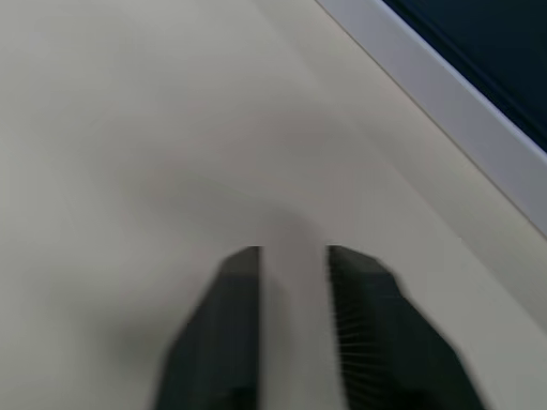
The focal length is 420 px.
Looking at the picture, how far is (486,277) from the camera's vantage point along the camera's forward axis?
4.65 inches

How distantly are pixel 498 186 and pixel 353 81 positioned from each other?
0.056 metres

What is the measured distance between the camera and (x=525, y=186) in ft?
0.405

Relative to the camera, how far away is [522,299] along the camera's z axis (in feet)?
0.382

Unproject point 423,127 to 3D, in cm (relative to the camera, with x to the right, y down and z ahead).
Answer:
(4.8, -2.5, 13.6)

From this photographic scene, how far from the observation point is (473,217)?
0.125m

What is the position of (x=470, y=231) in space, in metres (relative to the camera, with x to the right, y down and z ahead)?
(0.057, 0.008, 0.123)

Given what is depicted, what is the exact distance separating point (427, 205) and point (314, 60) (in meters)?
0.063

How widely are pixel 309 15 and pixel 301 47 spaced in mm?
16

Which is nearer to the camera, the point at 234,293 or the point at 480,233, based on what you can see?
the point at 234,293

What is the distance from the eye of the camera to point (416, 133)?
136 mm

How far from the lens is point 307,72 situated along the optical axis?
14.5cm

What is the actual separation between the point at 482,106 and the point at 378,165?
0.033 meters

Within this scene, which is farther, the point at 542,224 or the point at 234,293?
the point at 542,224

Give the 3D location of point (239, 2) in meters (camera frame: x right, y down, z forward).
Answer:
(-0.013, -0.076, 0.159)

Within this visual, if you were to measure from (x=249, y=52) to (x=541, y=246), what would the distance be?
0.363 feet

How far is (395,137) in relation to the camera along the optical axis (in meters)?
0.135

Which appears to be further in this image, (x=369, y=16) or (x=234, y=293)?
(x=369, y=16)

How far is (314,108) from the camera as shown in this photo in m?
0.138

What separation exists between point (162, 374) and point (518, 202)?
0.114 meters

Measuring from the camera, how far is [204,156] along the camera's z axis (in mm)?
125
